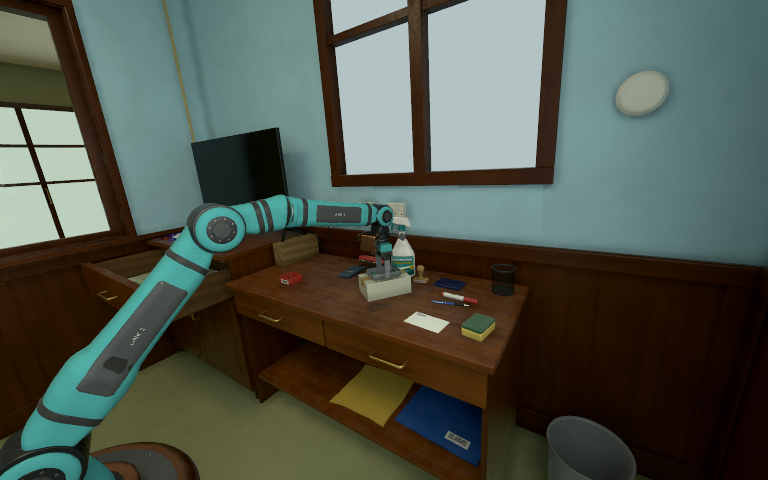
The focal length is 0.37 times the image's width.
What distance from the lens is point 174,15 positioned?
6.336 feet

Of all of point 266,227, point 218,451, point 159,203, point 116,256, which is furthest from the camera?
point 159,203

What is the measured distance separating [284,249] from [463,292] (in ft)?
3.115

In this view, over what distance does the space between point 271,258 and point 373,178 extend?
27.73 inches

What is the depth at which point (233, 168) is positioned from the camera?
1.831 meters

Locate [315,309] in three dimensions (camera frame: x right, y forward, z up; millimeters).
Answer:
(-250, 1092, -254)

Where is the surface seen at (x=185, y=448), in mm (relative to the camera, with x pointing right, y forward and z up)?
(-905, 1363, -951)

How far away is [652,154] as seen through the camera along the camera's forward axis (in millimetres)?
908

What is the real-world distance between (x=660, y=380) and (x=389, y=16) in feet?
5.605

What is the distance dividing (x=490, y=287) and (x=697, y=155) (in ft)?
2.359

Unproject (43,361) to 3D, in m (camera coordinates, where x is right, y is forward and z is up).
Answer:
(-1.796, 1.576, -0.641)

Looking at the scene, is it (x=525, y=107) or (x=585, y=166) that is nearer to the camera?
(x=585, y=166)

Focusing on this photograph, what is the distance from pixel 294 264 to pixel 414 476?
109.3 centimetres

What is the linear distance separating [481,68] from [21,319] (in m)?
2.458

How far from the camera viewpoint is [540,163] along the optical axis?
1.064m

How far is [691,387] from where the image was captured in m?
0.986

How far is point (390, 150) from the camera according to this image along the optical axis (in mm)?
1457

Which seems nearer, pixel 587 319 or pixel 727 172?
pixel 727 172

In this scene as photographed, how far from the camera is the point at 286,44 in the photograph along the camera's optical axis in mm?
1589

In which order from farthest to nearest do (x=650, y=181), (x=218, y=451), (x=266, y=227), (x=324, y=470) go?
(x=218, y=451), (x=324, y=470), (x=650, y=181), (x=266, y=227)

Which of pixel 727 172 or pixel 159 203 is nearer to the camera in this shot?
pixel 727 172

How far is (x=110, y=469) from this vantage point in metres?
0.766

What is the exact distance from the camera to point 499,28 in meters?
1.087
